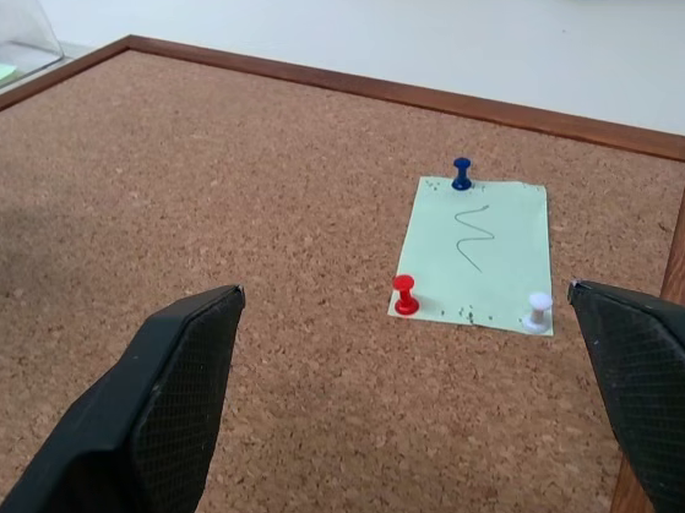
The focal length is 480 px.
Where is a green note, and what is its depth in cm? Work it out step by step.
Position in the image: (479, 249)
Endpoints: (401, 250), (550, 259)
Apparent size = √((550 − 401)² + (259 − 250)²) = 149 px
Real size ≈ 5.1 cm
Depth = focal length × real size / apparent size = 480 × 5.1 / 149 = 16.4 cm
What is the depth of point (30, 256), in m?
0.190
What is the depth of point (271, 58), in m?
0.330
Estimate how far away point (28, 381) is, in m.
0.148
